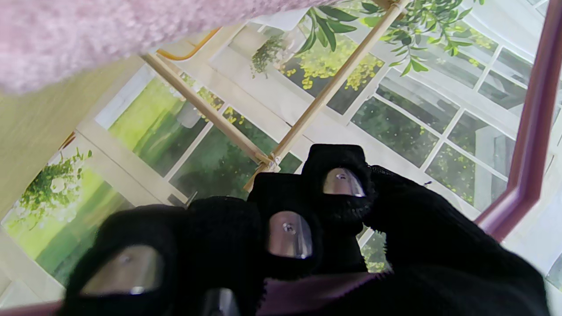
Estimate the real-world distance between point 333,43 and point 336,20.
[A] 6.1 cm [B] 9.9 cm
A
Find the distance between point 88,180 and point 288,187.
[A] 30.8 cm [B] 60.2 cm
B
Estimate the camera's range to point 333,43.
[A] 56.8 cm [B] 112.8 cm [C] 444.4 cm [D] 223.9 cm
A
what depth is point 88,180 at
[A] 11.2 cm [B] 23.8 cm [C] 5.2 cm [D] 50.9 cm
D
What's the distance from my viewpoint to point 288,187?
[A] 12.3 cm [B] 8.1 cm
B
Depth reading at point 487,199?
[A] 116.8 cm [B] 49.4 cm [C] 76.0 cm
B
